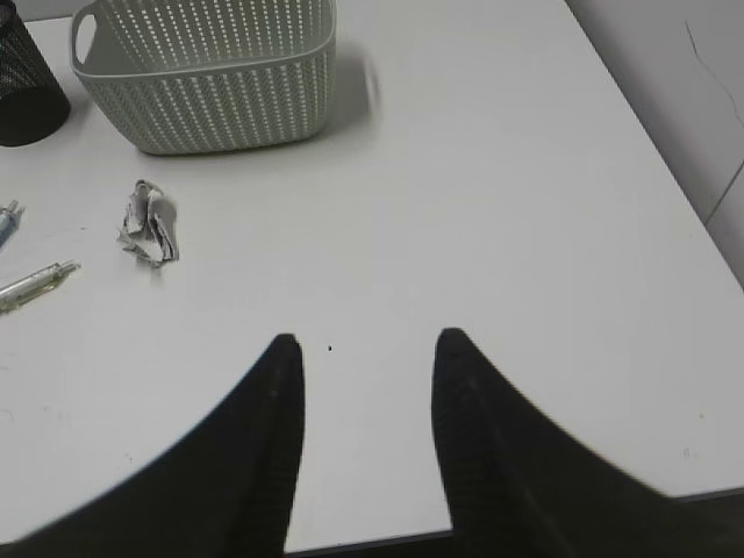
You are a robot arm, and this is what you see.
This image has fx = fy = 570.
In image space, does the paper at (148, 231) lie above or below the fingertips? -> above
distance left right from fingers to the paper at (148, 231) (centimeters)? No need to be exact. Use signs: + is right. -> -16
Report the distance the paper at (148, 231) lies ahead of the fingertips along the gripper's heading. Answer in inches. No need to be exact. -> 12
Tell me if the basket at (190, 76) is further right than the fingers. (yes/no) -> no
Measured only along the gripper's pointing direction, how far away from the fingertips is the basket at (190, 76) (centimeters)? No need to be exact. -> 34
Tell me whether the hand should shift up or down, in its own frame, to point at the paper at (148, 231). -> down
